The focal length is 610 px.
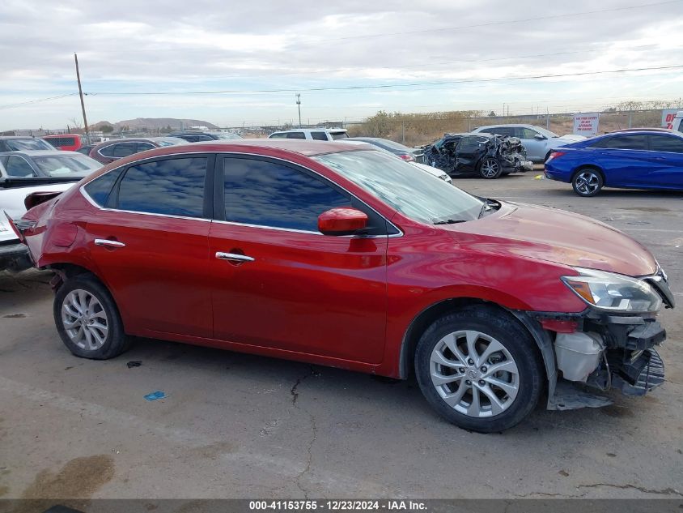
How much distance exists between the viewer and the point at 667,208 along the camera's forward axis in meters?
11.7

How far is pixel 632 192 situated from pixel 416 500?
13350 millimetres

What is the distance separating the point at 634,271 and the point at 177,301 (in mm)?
3092

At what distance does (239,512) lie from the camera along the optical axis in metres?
2.99

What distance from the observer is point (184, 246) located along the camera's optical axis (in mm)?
4376

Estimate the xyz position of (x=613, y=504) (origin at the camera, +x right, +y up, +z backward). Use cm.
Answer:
(133, -121, -297)

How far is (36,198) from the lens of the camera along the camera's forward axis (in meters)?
6.36

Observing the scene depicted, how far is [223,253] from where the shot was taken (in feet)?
13.8

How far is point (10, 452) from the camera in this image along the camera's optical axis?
3646mm

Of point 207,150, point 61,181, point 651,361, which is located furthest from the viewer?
point 61,181

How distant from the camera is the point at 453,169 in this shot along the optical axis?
63.5 ft

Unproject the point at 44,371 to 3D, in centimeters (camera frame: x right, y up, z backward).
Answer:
(-238, -92, -486)

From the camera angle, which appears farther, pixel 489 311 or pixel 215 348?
pixel 215 348

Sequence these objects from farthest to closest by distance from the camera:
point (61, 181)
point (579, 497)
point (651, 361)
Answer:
point (61, 181)
point (651, 361)
point (579, 497)

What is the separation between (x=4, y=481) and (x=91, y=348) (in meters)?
1.76

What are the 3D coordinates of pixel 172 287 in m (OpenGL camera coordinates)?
(-1.25, -0.23, -4.49)

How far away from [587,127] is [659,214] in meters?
19.0

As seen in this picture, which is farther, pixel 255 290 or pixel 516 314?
pixel 255 290

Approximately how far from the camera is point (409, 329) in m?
3.75

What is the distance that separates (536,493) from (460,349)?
2.95 ft

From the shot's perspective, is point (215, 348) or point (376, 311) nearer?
point (376, 311)

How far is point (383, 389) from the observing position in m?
4.31

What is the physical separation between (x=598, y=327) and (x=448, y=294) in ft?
2.80
